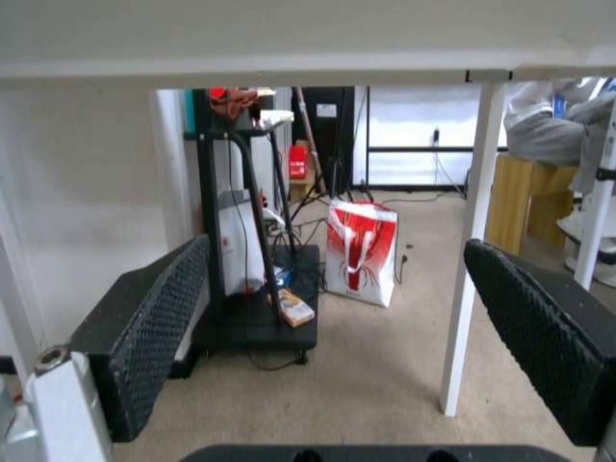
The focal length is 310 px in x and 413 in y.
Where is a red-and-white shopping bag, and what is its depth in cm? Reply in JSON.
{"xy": [361, 253], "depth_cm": 126.4}
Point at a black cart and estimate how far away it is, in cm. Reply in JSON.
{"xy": [256, 330], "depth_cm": 104.3}
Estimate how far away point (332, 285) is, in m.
1.37
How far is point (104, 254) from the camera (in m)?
0.89
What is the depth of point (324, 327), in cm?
119.2
